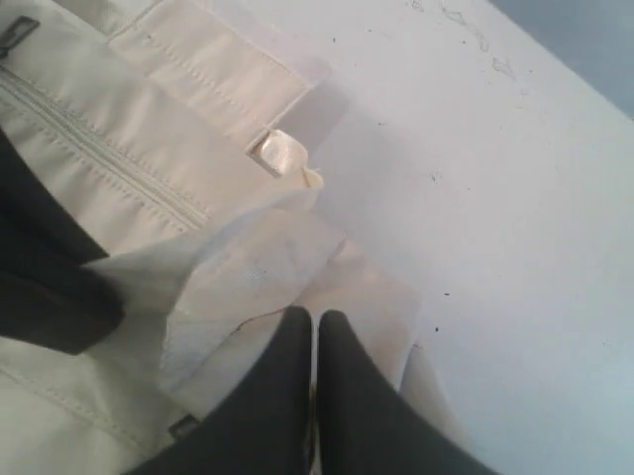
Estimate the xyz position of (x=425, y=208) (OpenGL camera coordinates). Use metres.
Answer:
(0.068, 0.005, -0.304)

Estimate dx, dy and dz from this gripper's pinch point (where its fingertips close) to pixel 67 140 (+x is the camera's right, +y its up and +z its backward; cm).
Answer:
(-9.9, 6.3, -7.8)

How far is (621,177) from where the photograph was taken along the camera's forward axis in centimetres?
32.8

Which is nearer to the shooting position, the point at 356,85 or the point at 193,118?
the point at 193,118

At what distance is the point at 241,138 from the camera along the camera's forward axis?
22.8cm

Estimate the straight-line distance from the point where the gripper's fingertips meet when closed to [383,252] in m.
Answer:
0.180

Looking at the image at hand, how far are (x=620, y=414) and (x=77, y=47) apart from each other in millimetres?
357

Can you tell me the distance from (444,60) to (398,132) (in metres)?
0.061

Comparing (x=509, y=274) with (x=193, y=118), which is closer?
(x=193, y=118)

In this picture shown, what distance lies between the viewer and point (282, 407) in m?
0.076

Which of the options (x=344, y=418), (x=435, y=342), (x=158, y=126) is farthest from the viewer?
(x=435, y=342)

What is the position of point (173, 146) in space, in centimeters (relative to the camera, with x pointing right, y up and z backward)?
(-6.0, 3.0, -20.8)

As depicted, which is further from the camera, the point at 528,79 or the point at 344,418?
the point at 528,79

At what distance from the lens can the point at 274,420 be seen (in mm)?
72

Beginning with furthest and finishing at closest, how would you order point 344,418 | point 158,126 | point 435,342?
point 435,342, point 158,126, point 344,418

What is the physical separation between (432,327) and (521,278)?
0.066 meters

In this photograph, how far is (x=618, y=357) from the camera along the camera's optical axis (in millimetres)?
305

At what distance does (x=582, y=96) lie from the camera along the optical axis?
33.7cm

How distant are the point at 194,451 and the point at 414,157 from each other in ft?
0.875

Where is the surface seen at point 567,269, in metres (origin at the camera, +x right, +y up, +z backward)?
(0.159, -0.033, -0.311)

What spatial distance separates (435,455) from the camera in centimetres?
6.4

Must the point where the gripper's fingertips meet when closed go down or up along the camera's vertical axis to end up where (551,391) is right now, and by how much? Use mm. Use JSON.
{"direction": "down", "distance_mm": 73}

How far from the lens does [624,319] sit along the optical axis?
0.310m

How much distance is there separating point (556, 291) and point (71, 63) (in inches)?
11.57

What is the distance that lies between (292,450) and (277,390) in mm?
17

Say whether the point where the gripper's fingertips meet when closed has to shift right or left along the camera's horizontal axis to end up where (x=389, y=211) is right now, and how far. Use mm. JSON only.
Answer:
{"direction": "right", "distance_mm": 46}

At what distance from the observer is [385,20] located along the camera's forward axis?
32.4 cm
